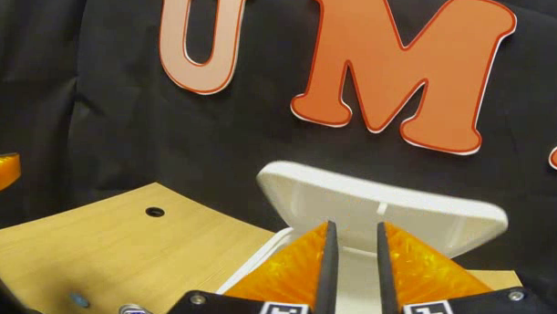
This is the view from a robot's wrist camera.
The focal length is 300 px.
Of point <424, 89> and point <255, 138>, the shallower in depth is point <424, 89>.
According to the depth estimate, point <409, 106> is 0.46m from the camera.
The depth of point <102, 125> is 0.75m.
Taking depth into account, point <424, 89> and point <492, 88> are 0.12m apart.
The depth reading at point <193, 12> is 0.61m.
